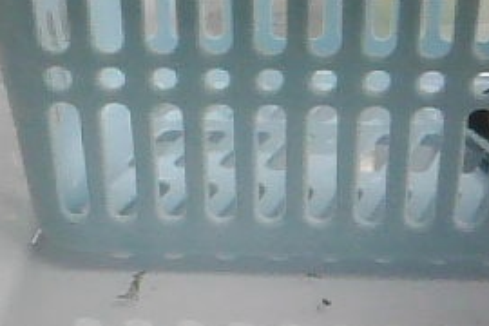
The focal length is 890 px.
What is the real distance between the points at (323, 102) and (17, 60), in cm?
11.2
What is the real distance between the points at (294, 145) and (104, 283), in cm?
10.0
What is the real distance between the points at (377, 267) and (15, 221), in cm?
16.0
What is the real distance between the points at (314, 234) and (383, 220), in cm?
2.7
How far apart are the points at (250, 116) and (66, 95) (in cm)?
6.7
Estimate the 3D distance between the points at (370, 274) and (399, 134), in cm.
7.1
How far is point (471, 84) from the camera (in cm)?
31.4
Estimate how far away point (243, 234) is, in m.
0.350
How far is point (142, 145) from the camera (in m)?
0.333
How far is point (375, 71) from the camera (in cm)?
31.3
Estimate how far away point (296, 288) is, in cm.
35.6
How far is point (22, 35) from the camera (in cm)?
31.7
